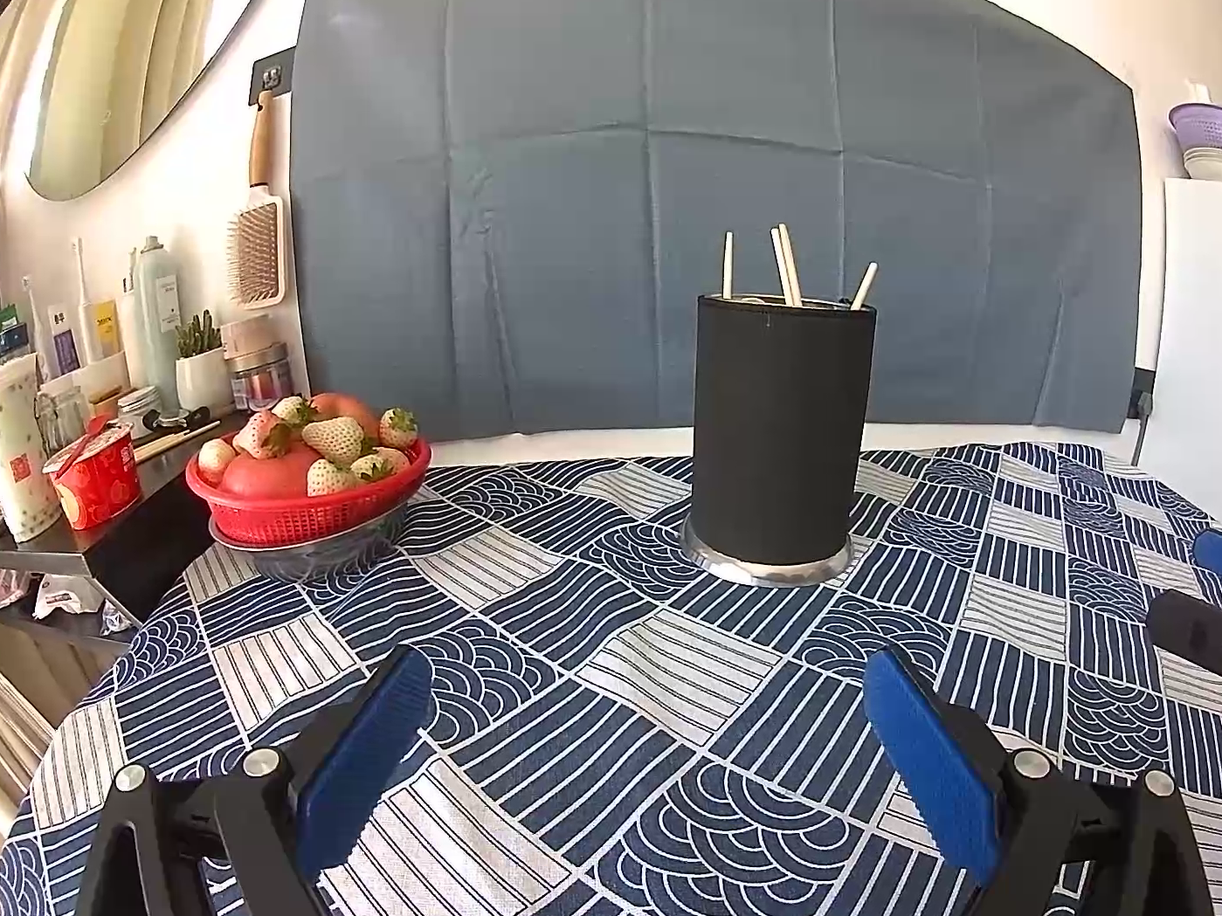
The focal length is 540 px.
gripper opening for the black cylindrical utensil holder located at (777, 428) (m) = 0.099
